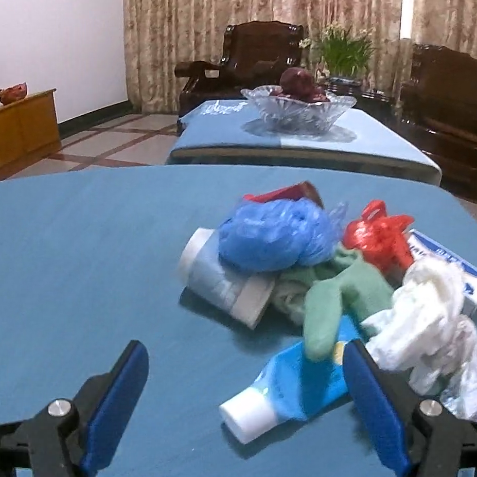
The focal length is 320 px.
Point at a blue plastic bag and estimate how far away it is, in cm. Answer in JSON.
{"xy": [277, 235], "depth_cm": 21.5}
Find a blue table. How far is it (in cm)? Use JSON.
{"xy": [14, 289], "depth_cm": 27.2}
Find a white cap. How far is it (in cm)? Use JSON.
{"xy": [250, 416], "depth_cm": 16.1}
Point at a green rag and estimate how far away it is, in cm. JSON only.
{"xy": [341, 302], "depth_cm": 20.5}
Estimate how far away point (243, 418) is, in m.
0.159
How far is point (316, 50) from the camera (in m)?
2.255
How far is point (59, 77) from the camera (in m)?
2.462
